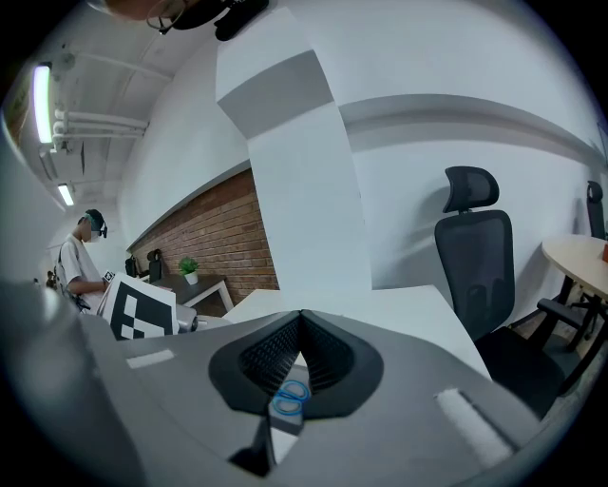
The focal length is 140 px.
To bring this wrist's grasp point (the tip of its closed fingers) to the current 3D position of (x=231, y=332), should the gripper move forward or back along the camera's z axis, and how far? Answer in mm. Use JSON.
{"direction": "back", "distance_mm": 43}

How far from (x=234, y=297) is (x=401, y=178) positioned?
1.431 m

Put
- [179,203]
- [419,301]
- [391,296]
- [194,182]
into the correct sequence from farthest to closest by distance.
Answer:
[179,203]
[194,182]
[391,296]
[419,301]

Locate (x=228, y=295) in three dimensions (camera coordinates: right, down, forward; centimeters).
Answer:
(-65.9, 46.7, 114.2)

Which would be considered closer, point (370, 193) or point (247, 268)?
point (370, 193)

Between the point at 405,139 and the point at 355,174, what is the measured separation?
0.363 meters

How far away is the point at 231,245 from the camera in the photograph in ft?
3.252

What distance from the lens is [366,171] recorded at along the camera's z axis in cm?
58.8

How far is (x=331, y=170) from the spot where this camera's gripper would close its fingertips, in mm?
486

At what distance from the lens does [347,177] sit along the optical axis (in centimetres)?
45.9

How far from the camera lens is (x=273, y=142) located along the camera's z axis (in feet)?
1.666

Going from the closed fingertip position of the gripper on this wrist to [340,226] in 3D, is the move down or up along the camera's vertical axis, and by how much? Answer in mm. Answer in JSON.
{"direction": "up", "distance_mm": 109}

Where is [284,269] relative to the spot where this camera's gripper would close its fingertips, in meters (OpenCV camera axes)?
(-0.079, 0.072, 0.540)

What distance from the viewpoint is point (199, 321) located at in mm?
171

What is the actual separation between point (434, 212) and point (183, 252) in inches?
81.20

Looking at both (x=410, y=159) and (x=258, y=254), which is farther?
(x=258, y=254)

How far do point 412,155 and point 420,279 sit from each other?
607 millimetres

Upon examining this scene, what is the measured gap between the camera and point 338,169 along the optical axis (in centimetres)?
46.2

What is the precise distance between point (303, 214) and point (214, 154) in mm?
667

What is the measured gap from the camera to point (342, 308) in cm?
47.9

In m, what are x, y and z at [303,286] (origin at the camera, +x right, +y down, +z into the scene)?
(0.001, 0.202, 0.634)

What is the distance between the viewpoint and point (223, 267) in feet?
3.561

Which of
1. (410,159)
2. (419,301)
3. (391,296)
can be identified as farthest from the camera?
(410,159)

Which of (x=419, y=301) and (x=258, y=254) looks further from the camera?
(x=258, y=254)

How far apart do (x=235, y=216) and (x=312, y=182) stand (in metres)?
0.640

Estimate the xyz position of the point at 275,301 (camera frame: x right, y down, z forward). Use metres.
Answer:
(-0.129, 0.269, 0.624)

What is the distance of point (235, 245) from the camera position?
0.976m
